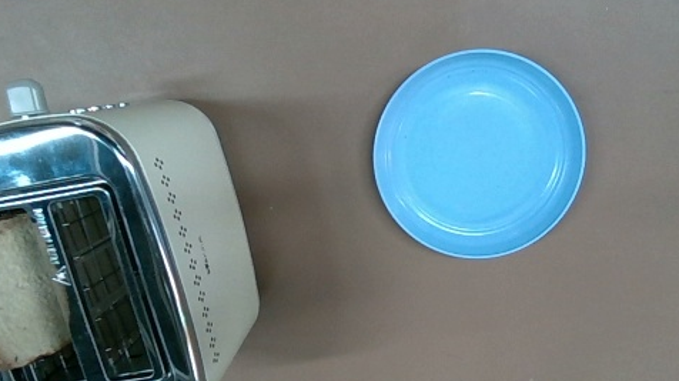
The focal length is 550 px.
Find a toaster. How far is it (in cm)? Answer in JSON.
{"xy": [124, 184], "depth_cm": 36.9}
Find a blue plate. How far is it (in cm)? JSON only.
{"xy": [480, 149], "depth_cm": 53.6}
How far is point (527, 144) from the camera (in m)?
0.53
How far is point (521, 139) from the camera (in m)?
0.53
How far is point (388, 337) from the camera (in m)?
0.59
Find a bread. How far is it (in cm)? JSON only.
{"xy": [3, 306], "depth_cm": 36.7}
